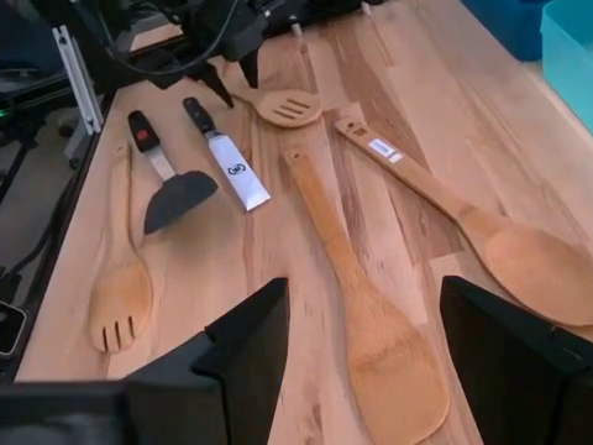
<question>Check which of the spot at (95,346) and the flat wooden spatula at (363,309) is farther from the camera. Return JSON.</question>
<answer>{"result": "spot at (95,346)"}</answer>
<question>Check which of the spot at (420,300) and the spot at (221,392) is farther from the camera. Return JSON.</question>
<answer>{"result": "spot at (420,300)"}</answer>
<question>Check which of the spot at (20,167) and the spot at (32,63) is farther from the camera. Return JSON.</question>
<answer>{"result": "spot at (20,167)"}</answer>
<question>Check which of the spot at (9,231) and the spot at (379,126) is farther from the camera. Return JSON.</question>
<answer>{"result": "spot at (9,231)"}</answer>
